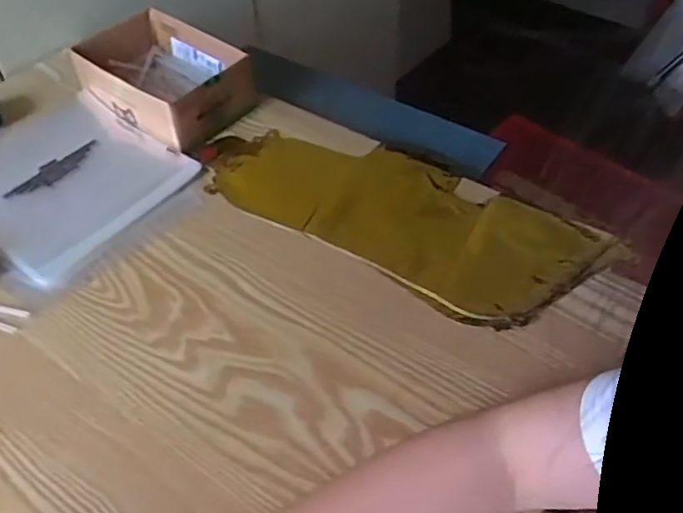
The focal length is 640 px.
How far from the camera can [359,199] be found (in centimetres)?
67.2

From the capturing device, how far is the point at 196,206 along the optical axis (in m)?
0.677

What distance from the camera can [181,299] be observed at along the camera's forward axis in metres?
0.596

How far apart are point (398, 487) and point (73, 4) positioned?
3.332ft

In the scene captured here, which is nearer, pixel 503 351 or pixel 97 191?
pixel 503 351

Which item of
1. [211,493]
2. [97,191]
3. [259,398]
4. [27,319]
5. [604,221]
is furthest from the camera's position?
[604,221]

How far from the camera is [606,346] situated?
0.549m

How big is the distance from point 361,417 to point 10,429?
28.0 centimetres

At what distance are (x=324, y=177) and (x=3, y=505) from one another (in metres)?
0.430

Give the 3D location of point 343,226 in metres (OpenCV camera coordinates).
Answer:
(0.002, -0.030, 0.645)

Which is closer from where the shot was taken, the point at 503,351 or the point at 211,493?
the point at 211,493

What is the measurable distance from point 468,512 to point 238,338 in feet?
0.816

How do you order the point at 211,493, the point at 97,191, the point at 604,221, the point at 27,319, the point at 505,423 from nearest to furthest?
1. the point at 505,423
2. the point at 211,493
3. the point at 27,319
4. the point at 97,191
5. the point at 604,221

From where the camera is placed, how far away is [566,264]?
0.614 metres

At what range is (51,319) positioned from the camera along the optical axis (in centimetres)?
58.2

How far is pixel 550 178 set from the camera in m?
1.288

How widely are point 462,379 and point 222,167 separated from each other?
1.180 ft

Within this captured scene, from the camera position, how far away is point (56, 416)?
1.691 feet

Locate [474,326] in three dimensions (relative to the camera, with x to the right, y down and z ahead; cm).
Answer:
(11.8, 6.3, 56.7)

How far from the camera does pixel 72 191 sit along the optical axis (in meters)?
0.694

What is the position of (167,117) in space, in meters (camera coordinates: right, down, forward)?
(-0.191, -0.152, 0.697)

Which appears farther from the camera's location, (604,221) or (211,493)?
(604,221)

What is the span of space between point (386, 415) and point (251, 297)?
0.564ft
